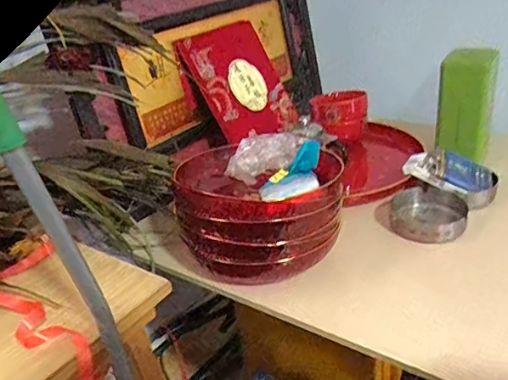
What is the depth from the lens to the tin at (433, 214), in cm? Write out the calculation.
Edges: (388, 214), (468, 214)
Actual size across the view ≈ 10.7 cm
Size in the image = 468 − 388 = 80 px
Focal length ≈ 500 px
Distance = focal length × actual size / size in the image = 500 × 10.7 / 80 = 66.9 cm
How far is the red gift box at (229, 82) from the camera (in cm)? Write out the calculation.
Edges: (210, 30), (264, 133)
Actual size across the view ≈ 20.0 cm
Size in the image = √((264 − 210)² + (133 − 30)²) = 116 px
Distance = focal length × actual size / size in the image = 500 × 20.0 / 116 = 86.2 cm
